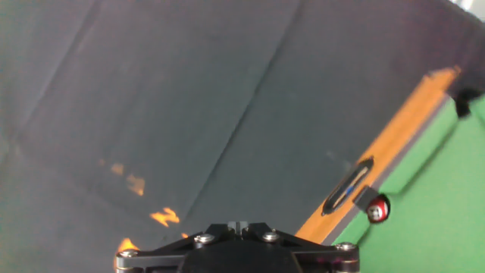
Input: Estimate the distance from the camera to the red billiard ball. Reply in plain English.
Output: The camera is 368 mm from the red billiard ball.
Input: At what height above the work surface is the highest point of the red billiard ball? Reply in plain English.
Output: It reaches 53 mm.
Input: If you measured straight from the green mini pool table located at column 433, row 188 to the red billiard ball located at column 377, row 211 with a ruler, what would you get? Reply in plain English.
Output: Looks like 66 mm.
